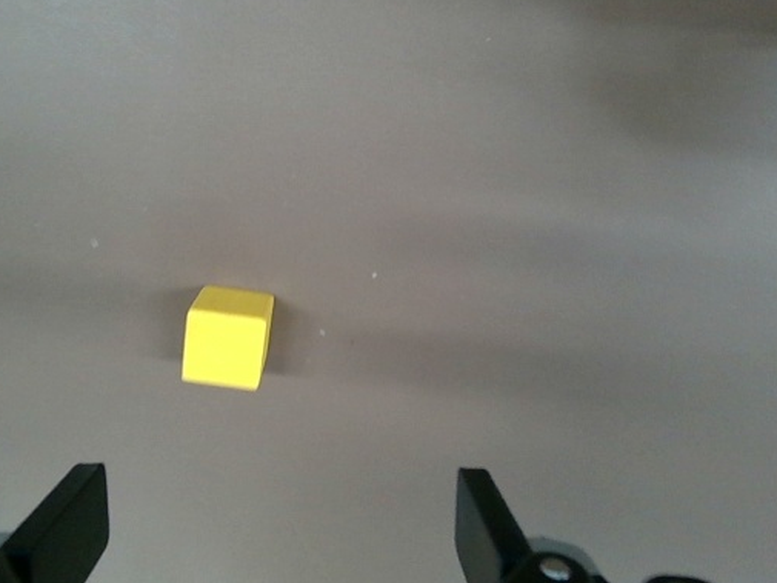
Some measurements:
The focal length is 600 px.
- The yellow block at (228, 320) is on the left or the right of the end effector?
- left
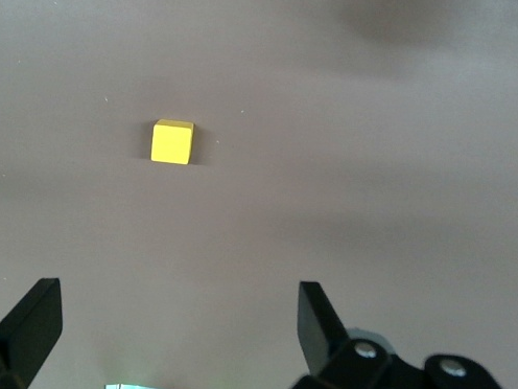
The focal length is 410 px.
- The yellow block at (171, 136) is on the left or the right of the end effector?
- left
